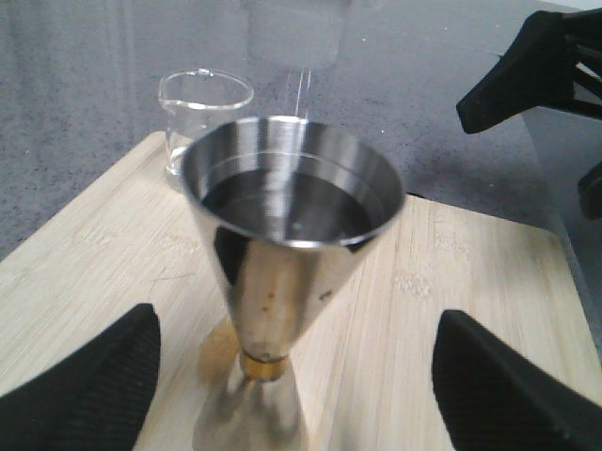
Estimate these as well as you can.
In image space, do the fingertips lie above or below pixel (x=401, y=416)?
above
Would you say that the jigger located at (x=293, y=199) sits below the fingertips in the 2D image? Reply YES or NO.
NO
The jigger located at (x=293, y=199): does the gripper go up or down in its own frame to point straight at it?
up
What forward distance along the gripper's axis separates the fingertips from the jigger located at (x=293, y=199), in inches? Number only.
0.6
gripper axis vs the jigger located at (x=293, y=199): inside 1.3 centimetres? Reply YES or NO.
NO
